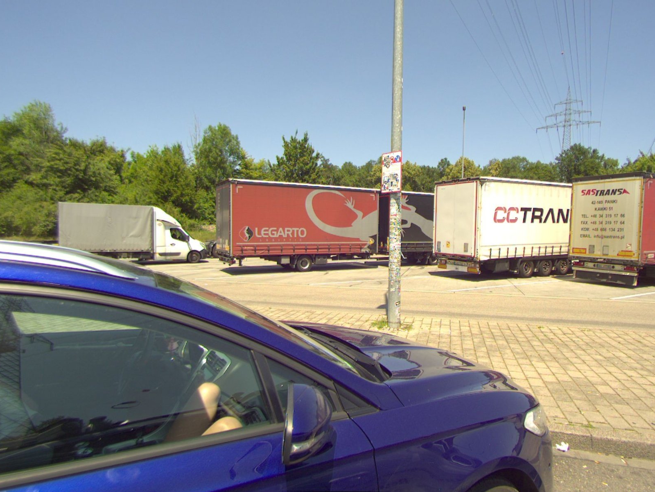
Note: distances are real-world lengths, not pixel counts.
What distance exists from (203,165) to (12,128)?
22057 millimetres

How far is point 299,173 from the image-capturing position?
1732 inches

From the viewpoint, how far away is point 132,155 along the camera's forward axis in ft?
148

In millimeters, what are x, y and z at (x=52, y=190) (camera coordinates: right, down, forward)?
(-24180, -4695, 36451)

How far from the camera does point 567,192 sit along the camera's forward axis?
51.9 ft

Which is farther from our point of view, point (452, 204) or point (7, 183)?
point (7, 183)

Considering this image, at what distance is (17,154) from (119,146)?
31.4 ft

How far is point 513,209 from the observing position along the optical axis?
1662 centimetres

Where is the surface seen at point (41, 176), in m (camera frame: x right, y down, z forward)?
(-25.52, -5.96, 36.99)

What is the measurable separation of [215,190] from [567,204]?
1526 cm

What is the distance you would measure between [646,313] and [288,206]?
13.8 m

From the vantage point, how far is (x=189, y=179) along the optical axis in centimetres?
3834

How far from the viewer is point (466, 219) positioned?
52.4 feet

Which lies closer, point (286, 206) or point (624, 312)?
point (624, 312)

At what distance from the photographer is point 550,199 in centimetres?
1779

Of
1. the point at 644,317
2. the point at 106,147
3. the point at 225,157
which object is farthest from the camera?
the point at 106,147

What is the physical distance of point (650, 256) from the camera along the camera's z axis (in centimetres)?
1436

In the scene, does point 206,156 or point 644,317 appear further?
point 206,156

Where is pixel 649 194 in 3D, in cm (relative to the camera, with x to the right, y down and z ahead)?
(1161, -179, 1417)

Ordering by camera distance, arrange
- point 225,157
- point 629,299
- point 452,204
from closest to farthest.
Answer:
1. point 629,299
2. point 452,204
3. point 225,157

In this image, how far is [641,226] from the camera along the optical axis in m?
14.0

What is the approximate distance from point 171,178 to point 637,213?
3490 cm

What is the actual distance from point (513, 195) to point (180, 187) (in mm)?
29765
